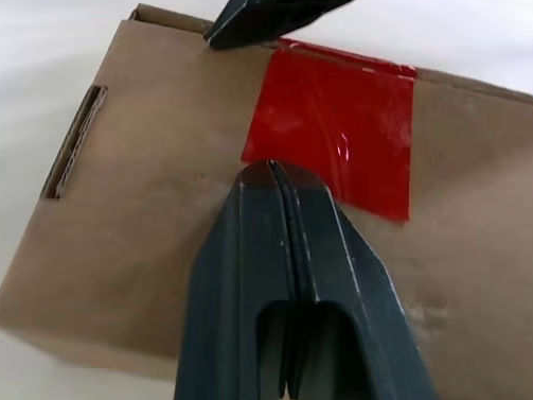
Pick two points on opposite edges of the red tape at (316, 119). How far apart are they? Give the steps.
True span ~ 4.2 cm
Opposite edges: (257, 103), (410, 146)
Span in the image = sqrt((410 - 257)**2 + (146 - 103)**2) = 159 px
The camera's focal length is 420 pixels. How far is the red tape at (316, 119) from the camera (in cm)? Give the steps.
Depth = focal length * true span / span in the image = 420 * 4.2 / 159 = 11.1 cm
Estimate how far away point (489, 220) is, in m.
0.10
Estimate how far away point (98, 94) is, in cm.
10.9
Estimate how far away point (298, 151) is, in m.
0.11
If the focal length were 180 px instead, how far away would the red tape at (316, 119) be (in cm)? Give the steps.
Depth = focal length * true span / span in the image = 180 * 4.2 / 159 = 4.8 cm
